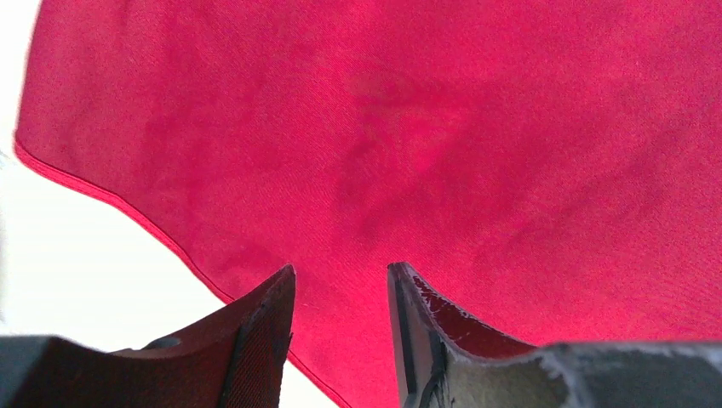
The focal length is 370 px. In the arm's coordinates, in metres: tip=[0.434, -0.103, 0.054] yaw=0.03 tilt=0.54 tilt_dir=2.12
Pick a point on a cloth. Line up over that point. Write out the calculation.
Cloth: at (474, 139)
Going straight down, the gripper lands at: (372, 231)
Offset right in the image ≈ 0.043 m
Offset up in the image ≈ 0.048 m
Image right, in the arm's axes = (cos(yaw), sin(yaw)) = (cos(0.03), sin(0.03)) = (1.000, 0.030)
Image up, in the arm's axes = (-sin(yaw), cos(yaw)) = (-0.030, 1.000)
Move = offset right × image right + offset up × image up = 0.043 × (1.000, 0.030) + 0.048 × (-0.030, 1.000) = (0.042, 0.049) m
New position = tip + move = (0.434, -0.103) + (0.042, 0.049) = (0.476, -0.054) m
Distance to move = √(0.042² + 0.049²) = 0.065 m
Lined up before the move (within 0.02 m)? 0.065 ≥ 0.02, so no
